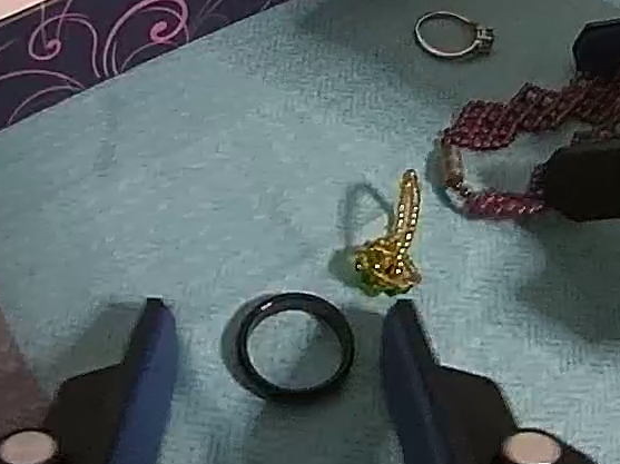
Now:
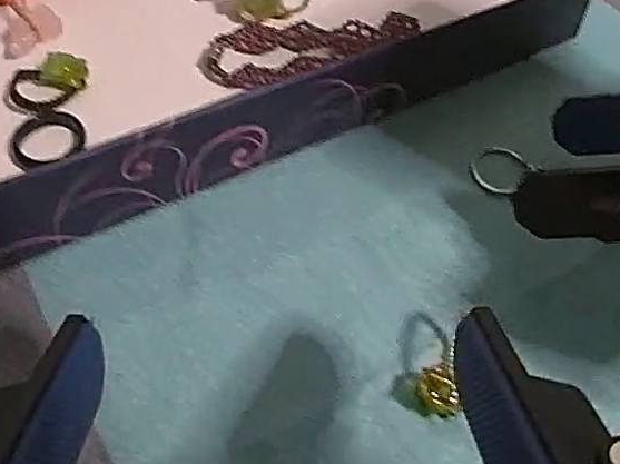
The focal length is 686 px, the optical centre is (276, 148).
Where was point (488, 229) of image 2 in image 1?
[432, 92]
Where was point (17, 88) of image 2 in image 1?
out of view
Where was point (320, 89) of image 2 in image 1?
out of view
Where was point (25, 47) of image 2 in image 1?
out of view
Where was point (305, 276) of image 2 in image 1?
[233, 150]
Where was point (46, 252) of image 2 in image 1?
out of view
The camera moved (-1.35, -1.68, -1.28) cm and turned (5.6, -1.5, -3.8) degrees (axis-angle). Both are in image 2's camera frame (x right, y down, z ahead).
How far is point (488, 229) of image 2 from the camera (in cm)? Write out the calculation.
Same point in image 1: (432, 92)
Lens distortion: too large to triangulate
Depth ~ 18.3 cm
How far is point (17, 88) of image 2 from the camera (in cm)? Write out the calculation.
Same point in image 1: out of view, so can't triangulate
Depth ~ 20.9 cm
